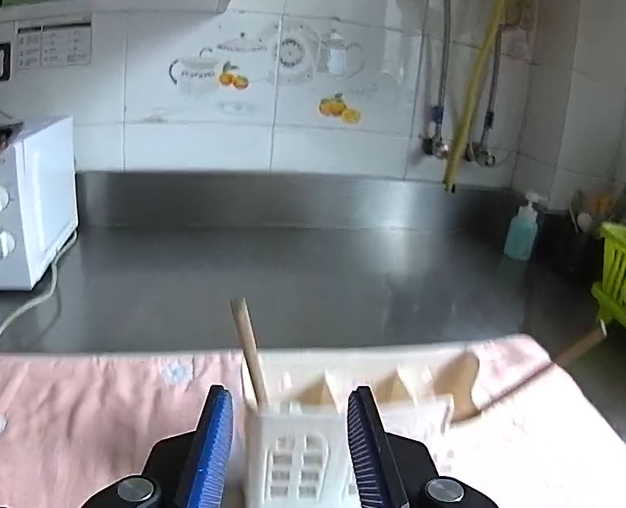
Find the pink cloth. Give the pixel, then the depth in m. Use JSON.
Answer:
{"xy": [58, 421], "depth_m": 0.424}

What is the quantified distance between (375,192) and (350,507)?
863 millimetres

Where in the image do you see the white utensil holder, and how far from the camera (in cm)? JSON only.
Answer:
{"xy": [295, 459], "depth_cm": 31.9}

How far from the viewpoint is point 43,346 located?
1.813 feet

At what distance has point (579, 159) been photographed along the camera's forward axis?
41.13 inches

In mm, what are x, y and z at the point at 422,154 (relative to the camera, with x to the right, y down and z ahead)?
(273, -249, 1133)

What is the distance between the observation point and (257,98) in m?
0.998

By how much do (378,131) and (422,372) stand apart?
31.68 inches

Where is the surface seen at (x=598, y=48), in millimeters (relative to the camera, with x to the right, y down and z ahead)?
(713, -519, 934)

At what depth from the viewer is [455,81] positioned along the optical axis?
3.508 ft

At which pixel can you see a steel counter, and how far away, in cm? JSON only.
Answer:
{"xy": [285, 278], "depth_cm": 84.1}

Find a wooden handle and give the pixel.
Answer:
(579, 344)

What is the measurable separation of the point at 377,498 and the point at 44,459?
16.93 inches

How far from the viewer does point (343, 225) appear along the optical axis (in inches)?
44.90

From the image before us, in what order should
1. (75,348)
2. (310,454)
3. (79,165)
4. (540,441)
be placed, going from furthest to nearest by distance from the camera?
(79,165), (75,348), (540,441), (310,454)

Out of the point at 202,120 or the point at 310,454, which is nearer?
the point at 310,454

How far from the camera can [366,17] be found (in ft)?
3.186

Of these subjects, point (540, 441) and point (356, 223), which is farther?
point (356, 223)

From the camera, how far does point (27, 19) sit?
2.572ft

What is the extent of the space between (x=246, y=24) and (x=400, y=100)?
0.396 meters

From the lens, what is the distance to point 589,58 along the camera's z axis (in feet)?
3.087
